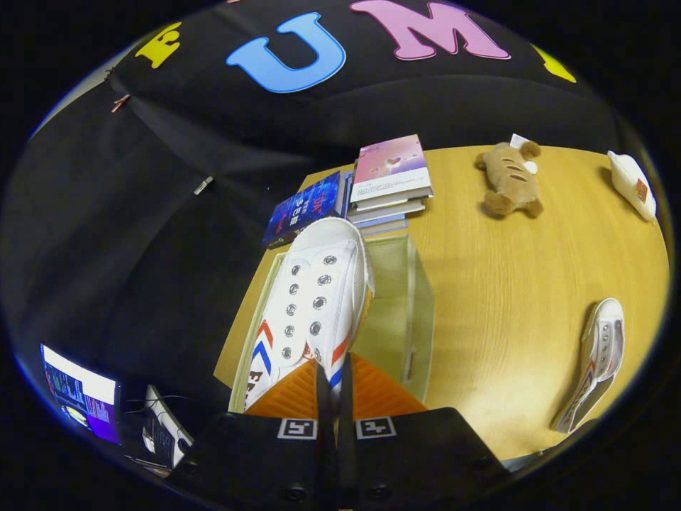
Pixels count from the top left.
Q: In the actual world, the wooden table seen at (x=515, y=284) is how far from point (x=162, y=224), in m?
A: Around 1.05 m, point to point.
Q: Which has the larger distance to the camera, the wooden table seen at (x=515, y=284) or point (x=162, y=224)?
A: Point (x=162, y=224) is further away.
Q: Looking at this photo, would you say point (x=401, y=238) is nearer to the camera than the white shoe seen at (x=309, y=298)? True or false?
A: false
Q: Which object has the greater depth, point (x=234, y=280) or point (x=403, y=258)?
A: Point (x=234, y=280) sits farther back.
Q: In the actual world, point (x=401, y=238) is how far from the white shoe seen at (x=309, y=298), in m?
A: That's roughly 0.13 m.
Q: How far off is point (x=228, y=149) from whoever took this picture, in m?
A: 0.77 m from the camera.
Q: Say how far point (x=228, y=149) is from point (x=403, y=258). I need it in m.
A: I'd say 0.89 m.
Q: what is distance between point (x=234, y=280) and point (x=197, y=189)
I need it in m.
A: Straight line: 0.48 m.
